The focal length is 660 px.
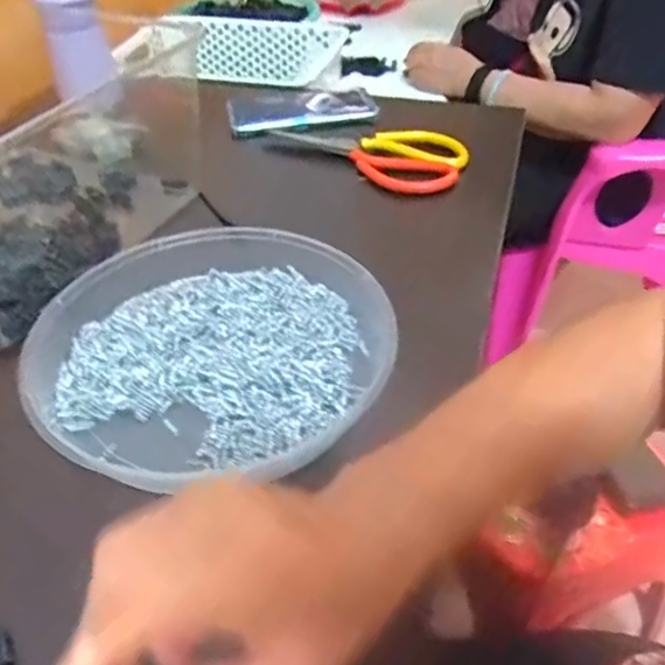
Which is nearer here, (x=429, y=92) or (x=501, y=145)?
(x=501, y=145)

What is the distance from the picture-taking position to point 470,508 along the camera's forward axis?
267 millimetres

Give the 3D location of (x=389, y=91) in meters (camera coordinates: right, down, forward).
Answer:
(0.101, -0.430, 1.183)

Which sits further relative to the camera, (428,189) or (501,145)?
(501,145)

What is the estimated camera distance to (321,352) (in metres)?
0.458

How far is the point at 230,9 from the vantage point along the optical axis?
1.240m

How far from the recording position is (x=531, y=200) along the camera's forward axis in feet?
3.534

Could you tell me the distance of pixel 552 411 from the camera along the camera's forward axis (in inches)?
11.72

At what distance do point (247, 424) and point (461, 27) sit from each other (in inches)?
53.99

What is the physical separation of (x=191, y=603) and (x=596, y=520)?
2.084ft

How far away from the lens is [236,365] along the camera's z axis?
446 mm

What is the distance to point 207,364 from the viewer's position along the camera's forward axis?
17.71 inches

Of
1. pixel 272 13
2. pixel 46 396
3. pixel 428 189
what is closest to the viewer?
pixel 46 396

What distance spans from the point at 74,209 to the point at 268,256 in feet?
0.728

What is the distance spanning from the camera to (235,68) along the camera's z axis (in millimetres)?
1051

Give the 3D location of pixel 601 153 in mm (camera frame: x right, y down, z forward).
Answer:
(388, -259, 957)

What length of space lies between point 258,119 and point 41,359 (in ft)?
1.407

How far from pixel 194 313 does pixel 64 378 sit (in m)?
0.104

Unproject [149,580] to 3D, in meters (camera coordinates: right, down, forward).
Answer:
(-0.055, 0.075, 0.201)

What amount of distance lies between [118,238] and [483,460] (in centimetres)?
43.2

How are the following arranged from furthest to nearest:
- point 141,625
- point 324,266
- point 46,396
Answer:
point 324,266 → point 46,396 → point 141,625

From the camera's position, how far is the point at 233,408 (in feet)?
1.387

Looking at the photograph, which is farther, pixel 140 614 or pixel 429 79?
pixel 429 79
